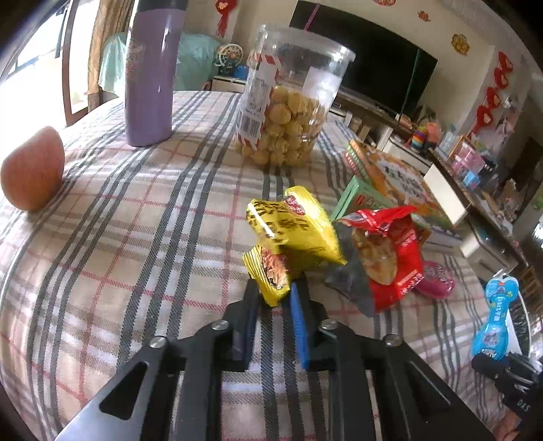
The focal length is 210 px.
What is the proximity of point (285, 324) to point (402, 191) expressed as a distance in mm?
220

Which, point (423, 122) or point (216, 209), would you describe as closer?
point (216, 209)

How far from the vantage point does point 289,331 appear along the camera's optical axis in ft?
0.38

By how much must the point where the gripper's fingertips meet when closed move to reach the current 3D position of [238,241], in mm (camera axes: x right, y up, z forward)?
(-26, 28, 19)

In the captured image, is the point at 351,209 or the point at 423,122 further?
the point at 423,122

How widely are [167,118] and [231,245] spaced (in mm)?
182

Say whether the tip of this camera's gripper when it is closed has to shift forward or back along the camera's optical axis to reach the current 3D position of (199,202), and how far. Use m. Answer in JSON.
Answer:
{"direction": "forward", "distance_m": 0.034}

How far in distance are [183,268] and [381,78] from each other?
1.79 m

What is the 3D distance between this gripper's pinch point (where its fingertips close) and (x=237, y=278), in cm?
2.4

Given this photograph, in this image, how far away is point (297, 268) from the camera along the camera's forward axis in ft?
0.36

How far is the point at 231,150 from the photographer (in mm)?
228

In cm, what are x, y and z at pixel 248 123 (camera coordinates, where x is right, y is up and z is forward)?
(-2.5, 10.7, 18.5)

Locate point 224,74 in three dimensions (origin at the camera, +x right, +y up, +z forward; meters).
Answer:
(-0.415, 1.322, 1.339)

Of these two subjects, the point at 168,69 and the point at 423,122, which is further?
the point at 423,122

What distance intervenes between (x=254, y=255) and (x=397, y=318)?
122mm

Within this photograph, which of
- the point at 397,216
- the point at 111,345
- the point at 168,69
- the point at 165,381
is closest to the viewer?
the point at 165,381

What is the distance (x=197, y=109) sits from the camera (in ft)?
0.97

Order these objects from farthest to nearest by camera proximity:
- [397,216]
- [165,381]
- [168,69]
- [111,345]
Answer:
[168,69], [397,216], [111,345], [165,381]

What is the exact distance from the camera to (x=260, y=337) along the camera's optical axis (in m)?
0.11

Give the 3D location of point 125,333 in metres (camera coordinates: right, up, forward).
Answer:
(-0.083, -0.056, 0.085)

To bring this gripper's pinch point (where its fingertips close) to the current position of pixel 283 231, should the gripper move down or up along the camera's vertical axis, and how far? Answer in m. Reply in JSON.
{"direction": "up", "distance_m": 0.035}

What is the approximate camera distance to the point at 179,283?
0.383 ft

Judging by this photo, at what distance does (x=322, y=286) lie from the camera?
13.8 centimetres

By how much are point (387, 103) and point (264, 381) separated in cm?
183.4

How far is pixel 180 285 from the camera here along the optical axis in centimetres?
11.6

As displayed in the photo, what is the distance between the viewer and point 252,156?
8.23 inches

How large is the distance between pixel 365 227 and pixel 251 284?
0.256 ft
